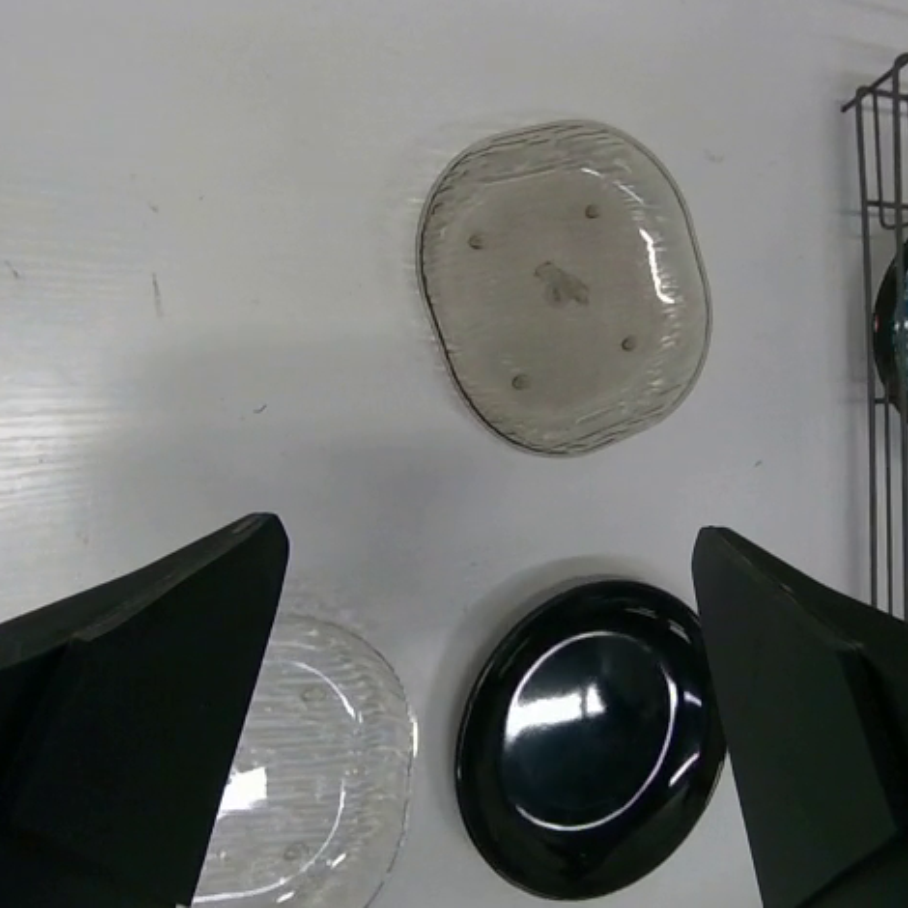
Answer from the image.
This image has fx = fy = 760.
gripper lateral delta to the translucent beige plate at pixel (565,284) = Right 1.1 inches.
the glossy black plate at pixel (590,752) left or right of hand = Right.
